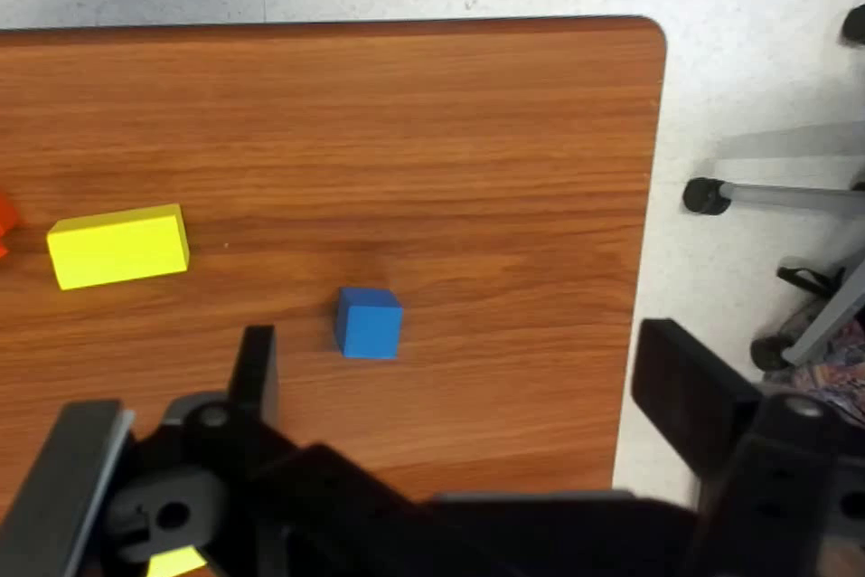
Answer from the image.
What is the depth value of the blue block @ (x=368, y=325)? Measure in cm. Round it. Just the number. 34
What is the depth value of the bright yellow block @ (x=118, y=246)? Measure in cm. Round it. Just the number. 31
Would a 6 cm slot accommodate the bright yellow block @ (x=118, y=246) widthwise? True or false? True
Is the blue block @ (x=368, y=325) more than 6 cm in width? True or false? False
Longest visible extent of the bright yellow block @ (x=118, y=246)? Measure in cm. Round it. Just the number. 6
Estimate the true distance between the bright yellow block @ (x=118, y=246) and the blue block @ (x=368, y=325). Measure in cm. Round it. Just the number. 13
